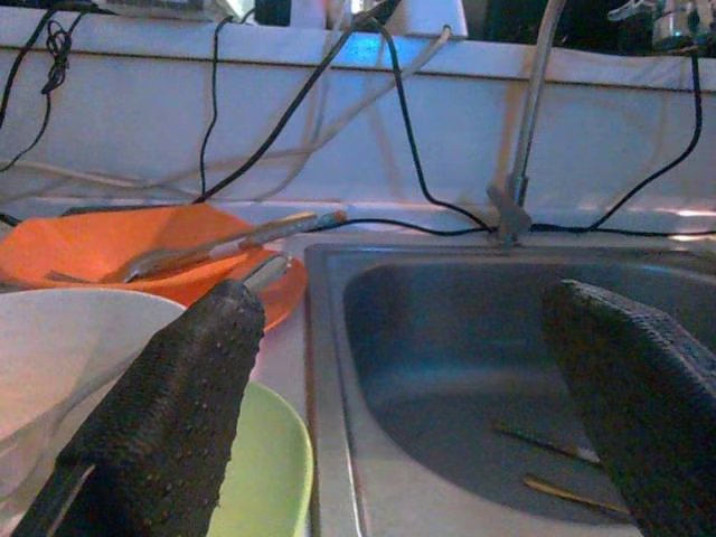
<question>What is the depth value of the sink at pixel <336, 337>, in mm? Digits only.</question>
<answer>357</answer>
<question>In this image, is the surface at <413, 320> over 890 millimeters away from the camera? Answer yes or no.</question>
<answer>No</answer>
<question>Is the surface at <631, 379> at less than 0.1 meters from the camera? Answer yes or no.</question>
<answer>Yes</answer>
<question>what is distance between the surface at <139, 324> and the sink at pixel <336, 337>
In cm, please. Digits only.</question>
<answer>15.8</answer>
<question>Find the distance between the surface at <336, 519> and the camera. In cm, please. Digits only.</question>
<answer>20.3</answer>
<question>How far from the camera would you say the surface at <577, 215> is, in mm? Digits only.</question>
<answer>638</answer>
